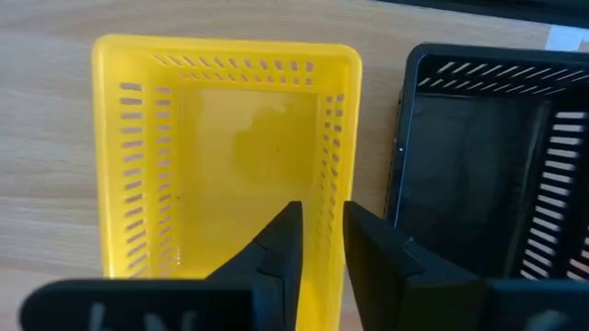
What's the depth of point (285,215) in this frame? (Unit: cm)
Around 8.8 cm.
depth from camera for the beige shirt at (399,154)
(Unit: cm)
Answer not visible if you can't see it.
not visible
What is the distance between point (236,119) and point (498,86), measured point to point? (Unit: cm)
Estimated: 15.0 cm.
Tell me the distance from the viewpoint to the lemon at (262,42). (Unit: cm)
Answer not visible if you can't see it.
not visible
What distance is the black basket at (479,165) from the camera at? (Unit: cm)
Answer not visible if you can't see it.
Roughly 18.4 cm from the viewpoint.
